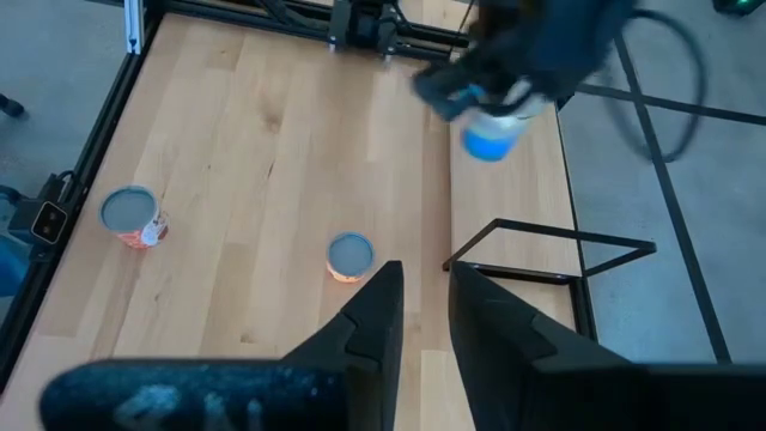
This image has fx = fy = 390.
> I'm curious how wide the can at (x=134, y=219) is.
Roughly 0.081m.
